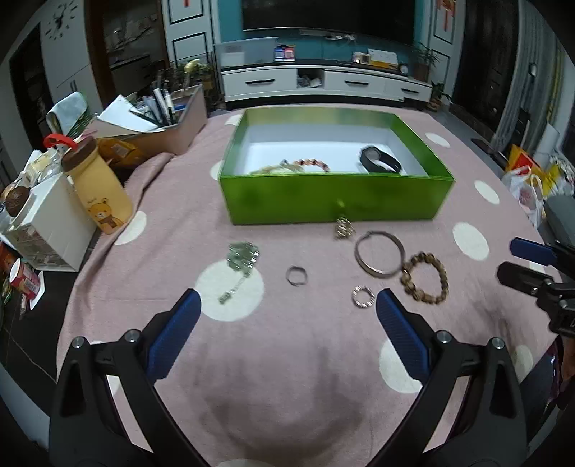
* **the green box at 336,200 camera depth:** 23.5 cm
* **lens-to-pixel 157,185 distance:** 32.4 cm
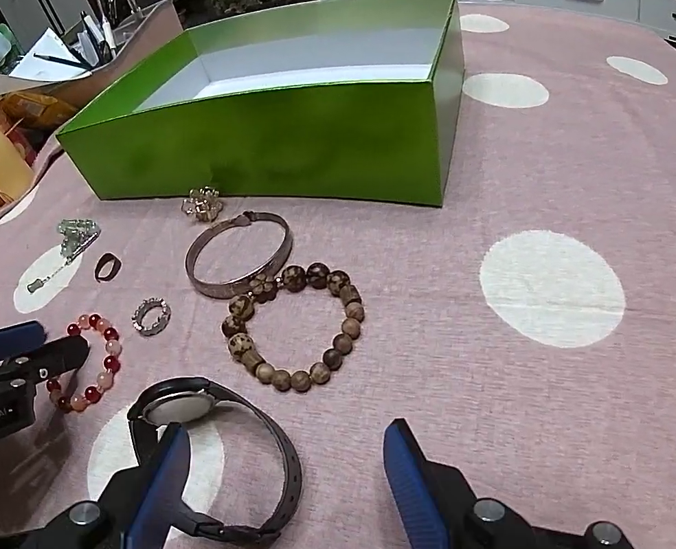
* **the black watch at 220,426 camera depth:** 16.4 cm
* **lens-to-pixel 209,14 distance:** 293.8 cm
